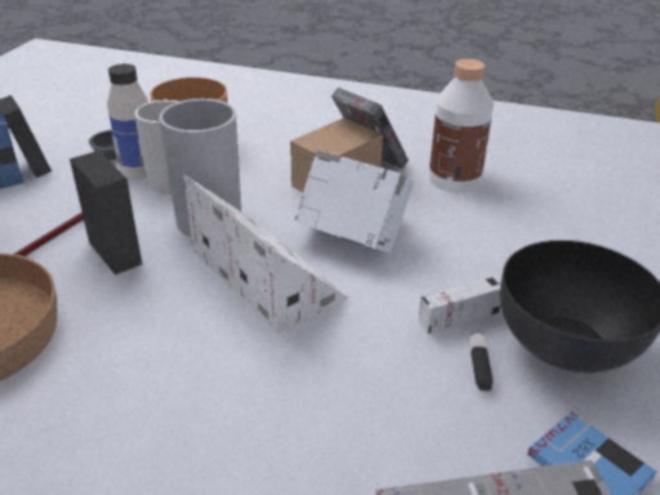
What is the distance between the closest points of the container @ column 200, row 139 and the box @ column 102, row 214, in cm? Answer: 5
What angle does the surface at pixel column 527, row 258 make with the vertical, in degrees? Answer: 5
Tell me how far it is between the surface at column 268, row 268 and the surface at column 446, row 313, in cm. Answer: 16
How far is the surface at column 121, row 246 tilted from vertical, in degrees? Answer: 0
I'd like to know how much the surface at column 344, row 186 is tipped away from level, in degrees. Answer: 53
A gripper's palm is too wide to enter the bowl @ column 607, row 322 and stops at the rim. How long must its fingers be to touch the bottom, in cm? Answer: 6
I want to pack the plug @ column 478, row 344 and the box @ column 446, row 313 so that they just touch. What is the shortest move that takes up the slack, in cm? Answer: 2
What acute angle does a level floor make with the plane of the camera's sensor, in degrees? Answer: 54
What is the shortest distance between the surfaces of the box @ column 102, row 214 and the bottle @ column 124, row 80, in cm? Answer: 11
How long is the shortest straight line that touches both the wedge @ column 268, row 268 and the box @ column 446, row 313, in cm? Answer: 7
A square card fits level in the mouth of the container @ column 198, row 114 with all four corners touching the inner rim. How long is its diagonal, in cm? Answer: 7
